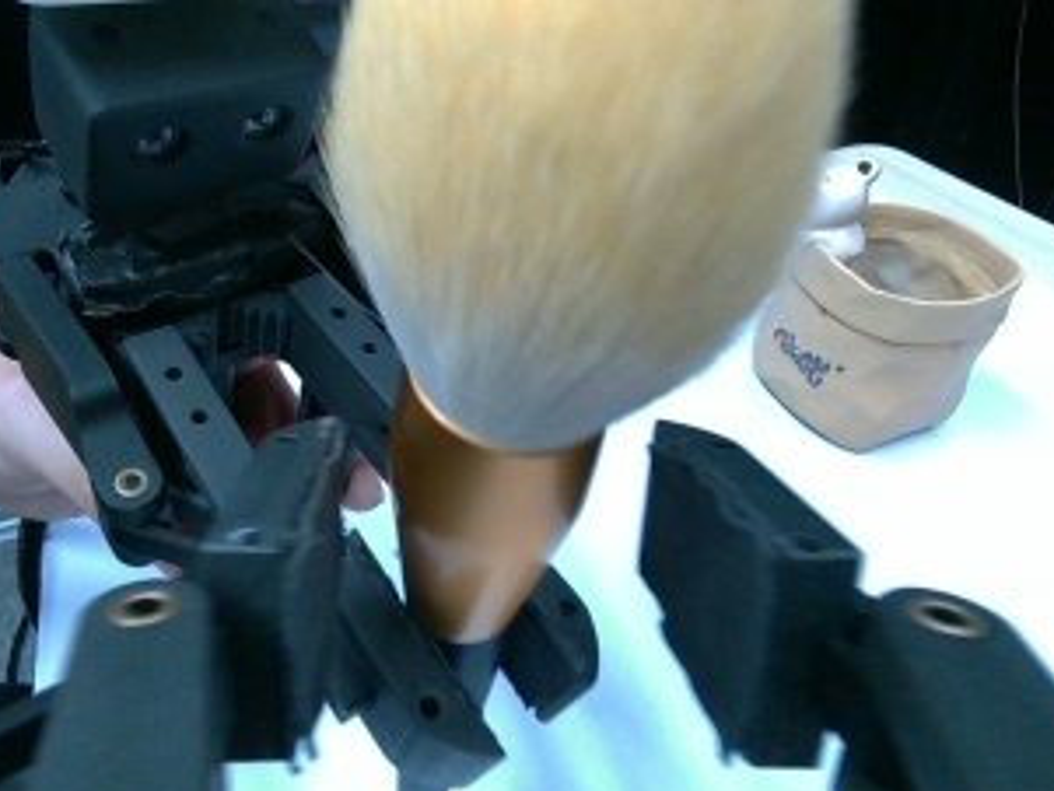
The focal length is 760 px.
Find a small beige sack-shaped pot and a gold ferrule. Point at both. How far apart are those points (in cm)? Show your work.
Small beige sack-shaped pot: at (877, 327), depth ≈ 28.3 cm
Gold ferrule: at (488, 498), depth ≈ 7.8 cm
Offset across the image ≈ 17.1 cm
Depth offset = 28.3 - 7.8 = 20.5 cm
Straight-line distance = sqrt(offset across the image^2 + depth offset^2) = sqrt(17.1^2 + 20.5^2) = 26.7 cm
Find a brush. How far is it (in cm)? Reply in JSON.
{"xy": [576, 145], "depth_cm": 5.3}
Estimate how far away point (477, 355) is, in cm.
6.5
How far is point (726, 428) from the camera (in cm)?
33.7
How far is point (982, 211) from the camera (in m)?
0.488
